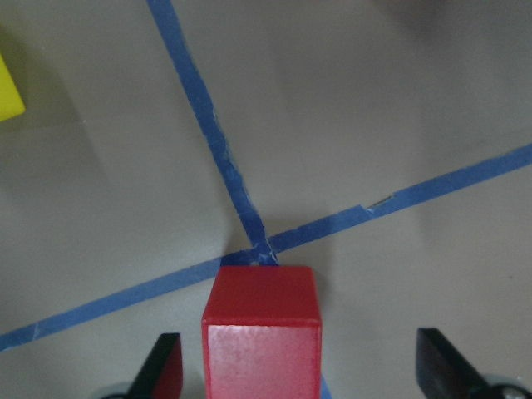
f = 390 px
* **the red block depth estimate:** 6 inches
